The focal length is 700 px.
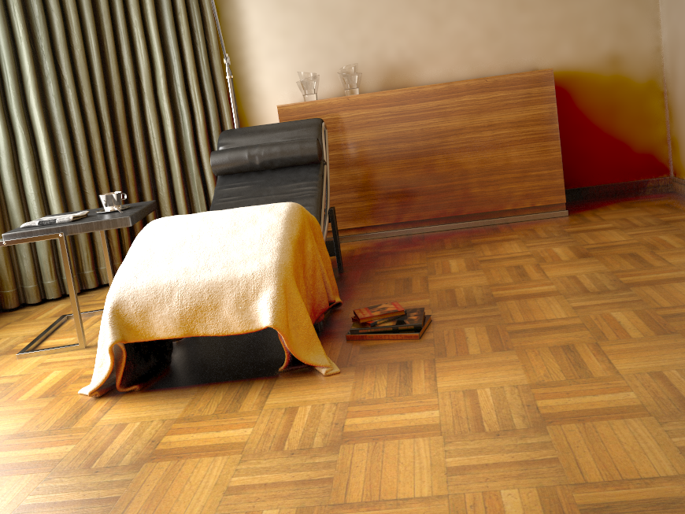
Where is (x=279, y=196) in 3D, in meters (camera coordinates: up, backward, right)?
(0.30, -3.43, -0.31)

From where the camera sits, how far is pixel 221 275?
2.30m

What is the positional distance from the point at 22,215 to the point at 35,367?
1261 millimetres

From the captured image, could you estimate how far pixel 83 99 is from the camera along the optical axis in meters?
3.90

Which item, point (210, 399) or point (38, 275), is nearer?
point (210, 399)

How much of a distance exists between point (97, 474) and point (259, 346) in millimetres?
880

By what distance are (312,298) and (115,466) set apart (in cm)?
94

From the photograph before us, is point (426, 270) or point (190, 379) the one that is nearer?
point (190, 379)

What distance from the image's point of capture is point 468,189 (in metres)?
4.20

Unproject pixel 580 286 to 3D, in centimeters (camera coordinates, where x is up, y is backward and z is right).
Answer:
(-12, -282, 97)

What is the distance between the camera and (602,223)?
12.6ft

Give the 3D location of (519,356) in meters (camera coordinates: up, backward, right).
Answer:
(-0.31, -2.22, 0.56)

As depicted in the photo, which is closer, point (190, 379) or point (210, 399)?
point (210, 399)

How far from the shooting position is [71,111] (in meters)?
3.85

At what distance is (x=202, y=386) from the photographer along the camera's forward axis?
93.4 inches

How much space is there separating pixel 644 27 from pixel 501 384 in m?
3.26

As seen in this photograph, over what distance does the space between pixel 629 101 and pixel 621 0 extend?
0.65 meters

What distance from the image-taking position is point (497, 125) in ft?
13.4

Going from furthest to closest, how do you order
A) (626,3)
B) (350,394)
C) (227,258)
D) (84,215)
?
1. (626,3)
2. (84,215)
3. (227,258)
4. (350,394)

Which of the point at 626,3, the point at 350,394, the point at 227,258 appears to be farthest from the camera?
the point at 626,3

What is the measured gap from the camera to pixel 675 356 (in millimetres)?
2053

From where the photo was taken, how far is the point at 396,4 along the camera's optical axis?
4.40 metres

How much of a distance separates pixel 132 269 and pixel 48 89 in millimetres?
1885
